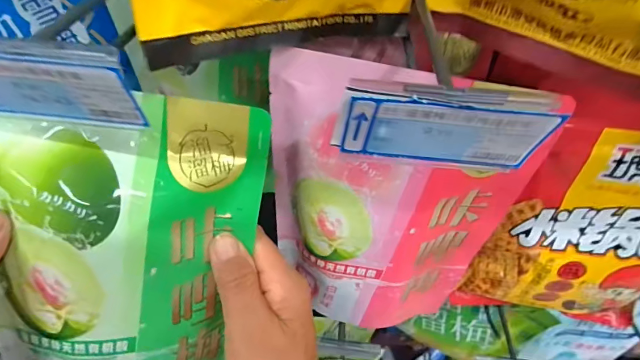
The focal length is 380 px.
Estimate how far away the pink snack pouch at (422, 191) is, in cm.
28.1
